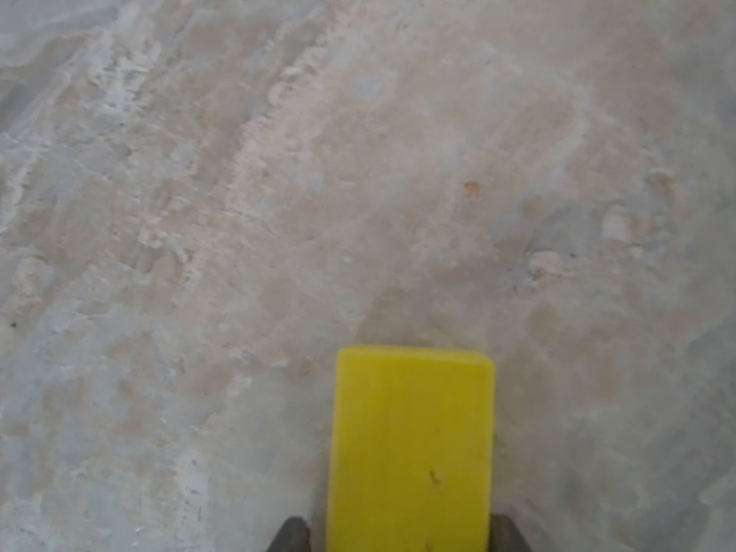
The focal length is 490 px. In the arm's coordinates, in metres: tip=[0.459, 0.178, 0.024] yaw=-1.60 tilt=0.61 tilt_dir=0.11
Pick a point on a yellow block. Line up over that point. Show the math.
Yellow block: at (410, 439)
Where the gripper would land: (398, 537)
Gap right in the image ~ 0.003 m
Gap up in the image ~ 0.019 m
Image right, in the arm's axes = (cos(yaw), sin(yaw)) = (cos(-1.60), sin(-1.60)) = (-0.029, -1.000)
Image up, in the arm's axes = (-sin(yaw), cos(yaw)) = (1.000, -0.029)
Move = gap right * image right + gap up * image up = 0.003 * (-0.029, -1.000) + 0.019 * (1.000, -0.029) = (0.019, -0.004) m
Target = tip + move = (0.459, 0.178) + (0.019, -0.004) = (0.478, 0.174) m
Length of the move = sqrt(0.019**2 + (-0.004)**2) = 0.019 m
Lined up before moving (within 0.02 m)? 0.019 < 0.02, so yes
